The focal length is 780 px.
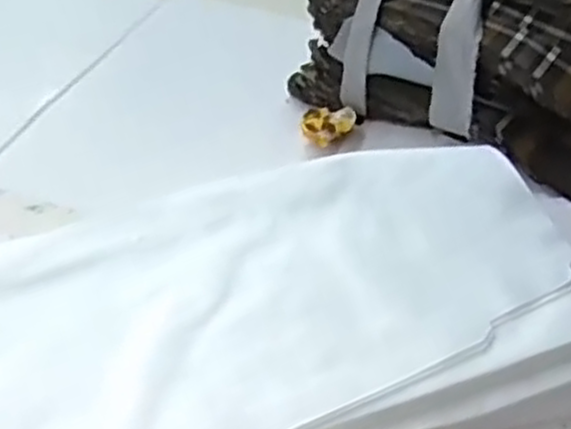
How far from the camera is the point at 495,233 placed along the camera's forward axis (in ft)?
1.429

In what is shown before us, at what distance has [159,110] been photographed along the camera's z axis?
2.057ft

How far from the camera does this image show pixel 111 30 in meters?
0.706

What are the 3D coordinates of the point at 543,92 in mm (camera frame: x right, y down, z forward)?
(175, -83, 516)

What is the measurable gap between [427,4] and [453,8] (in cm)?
2.3

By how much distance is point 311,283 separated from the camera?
16.96 inches

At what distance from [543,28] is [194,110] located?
10.70 inches

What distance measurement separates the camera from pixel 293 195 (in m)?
0.460

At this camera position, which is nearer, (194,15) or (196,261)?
(196,261)

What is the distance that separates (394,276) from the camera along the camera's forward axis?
1.424 ft

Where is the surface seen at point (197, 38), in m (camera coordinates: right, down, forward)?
(-0.076, -0.154, 0.696)

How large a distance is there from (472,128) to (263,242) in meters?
0.195

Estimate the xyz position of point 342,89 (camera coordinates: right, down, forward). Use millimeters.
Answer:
(44, -95, 595)

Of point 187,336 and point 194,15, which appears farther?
point 194,15

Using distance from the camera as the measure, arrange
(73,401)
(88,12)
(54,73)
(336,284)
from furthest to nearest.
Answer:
1. (88,12)
2. (54,73)
3. (336,284)
4. (73,401)

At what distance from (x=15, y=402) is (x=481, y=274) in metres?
0.248

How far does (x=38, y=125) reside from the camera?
2.034 ft

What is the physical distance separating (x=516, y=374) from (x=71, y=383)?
225mm

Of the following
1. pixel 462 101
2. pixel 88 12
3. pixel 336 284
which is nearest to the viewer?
pixel 336 284

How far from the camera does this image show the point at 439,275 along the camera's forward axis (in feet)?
1.413

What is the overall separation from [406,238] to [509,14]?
0.677 feet

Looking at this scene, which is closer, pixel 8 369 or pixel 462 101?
pixel 8 369

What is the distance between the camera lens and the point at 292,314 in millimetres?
418
